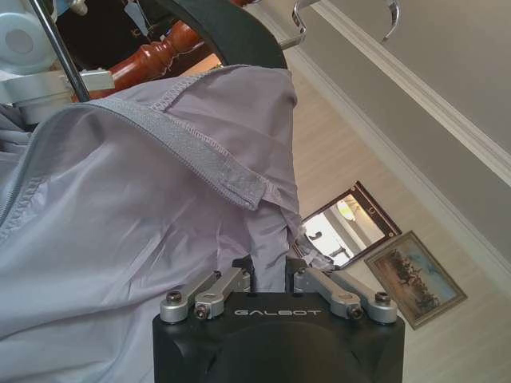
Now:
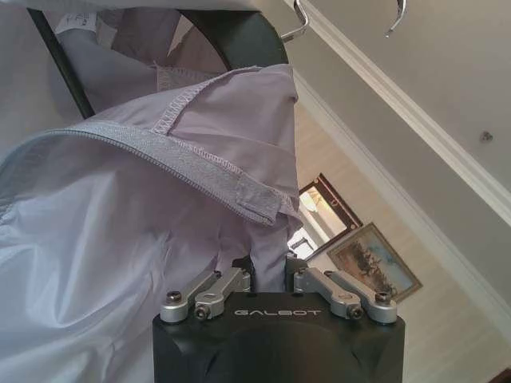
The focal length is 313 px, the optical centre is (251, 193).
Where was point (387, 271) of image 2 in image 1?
[428, 281]
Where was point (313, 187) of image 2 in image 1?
[350, 195]
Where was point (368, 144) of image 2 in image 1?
[406, 152]
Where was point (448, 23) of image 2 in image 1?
[486, 28]
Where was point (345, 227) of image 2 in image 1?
[383, 235]
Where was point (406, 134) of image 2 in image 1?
[445, 140]
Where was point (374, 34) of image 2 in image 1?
[410, 42]
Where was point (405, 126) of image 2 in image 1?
[444, 132]
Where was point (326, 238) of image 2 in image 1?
[364, 246]
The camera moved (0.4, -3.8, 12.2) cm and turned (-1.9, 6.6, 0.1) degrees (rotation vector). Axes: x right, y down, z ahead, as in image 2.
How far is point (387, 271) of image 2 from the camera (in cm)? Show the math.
In image 1: (428, 281)
Lens distortion: small
With the camera's turn undone = (428, 281) rotated by (1.9, -6.6, -0.1) degrees = (382, 265)
Parallax in y = 265 - 271 = -6 px, too small to triangulate
Depth by eye ~ 330.2 cm
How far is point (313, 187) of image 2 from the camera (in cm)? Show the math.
In image 1: (350, 195)
Lens distortion: small
With the camera's turn undone = (350, 195) rotated by (1.9, -6.6, -0.1) degrees = (312, 185)
Parallax in y = 185 - 187 = -2 px, too small to triangulate
Depth by eye ~ 364.9 cm
